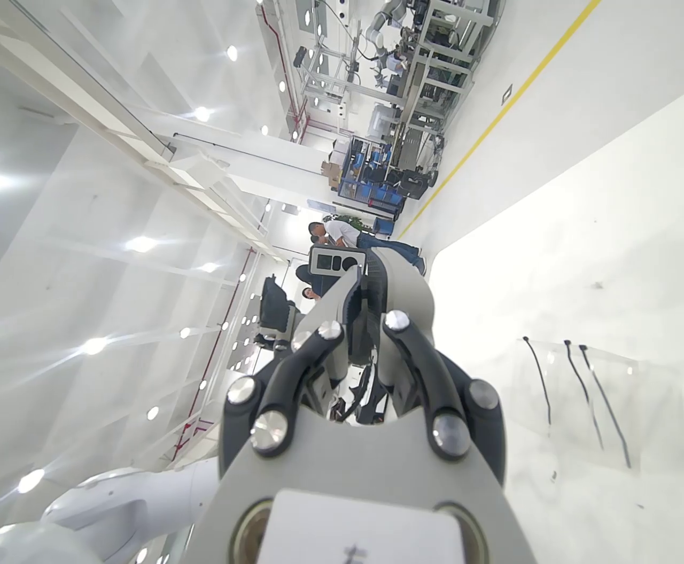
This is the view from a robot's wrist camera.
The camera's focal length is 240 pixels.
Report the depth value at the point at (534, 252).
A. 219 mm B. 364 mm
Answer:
B
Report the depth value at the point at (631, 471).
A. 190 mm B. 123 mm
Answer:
A
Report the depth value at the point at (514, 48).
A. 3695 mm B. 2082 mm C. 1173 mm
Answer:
B
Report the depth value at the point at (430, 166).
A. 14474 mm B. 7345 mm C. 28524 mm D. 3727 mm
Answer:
D
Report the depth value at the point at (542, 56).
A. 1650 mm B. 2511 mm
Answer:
A
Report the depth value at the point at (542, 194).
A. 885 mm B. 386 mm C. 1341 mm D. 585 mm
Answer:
B
